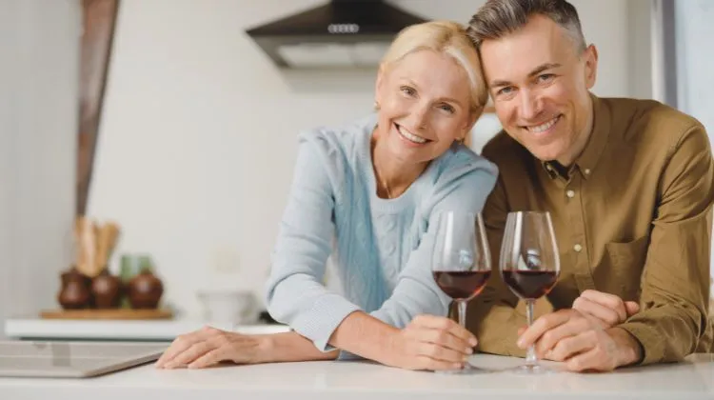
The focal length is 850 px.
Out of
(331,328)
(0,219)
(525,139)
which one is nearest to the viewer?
(331,328)

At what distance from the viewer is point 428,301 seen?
5.00 ft

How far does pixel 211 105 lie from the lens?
392cm

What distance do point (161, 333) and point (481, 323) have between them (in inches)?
80.2

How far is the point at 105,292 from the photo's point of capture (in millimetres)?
3641

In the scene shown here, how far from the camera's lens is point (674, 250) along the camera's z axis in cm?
156

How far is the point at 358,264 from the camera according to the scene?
1.74 metres

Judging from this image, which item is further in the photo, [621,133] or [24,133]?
[24,133]

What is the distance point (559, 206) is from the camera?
177 centimetres

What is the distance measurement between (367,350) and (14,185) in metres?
2.68

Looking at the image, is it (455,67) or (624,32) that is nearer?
(455,67)

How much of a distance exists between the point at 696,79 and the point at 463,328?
2382 millimetres

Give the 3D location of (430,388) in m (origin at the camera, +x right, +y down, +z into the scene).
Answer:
(0.09, 0.23, 1.05)

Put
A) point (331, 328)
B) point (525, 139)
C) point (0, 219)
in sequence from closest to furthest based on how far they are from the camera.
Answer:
point (331, 328)
point (525, 139)
point (0, 219)

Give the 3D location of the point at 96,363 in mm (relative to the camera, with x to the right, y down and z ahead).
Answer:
(-388, 243, 1267)

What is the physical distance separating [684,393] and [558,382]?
158 millimetres

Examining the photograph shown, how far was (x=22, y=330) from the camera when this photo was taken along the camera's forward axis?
338 centimetres

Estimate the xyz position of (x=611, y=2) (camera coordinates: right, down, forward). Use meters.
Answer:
(1.13, -0.87, 3.76)

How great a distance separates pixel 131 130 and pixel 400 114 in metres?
2.62

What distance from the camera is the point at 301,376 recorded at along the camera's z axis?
1186 millimetres

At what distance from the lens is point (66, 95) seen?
3.96 meters

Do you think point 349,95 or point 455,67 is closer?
point 455,67

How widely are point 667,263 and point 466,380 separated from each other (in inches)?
24.4
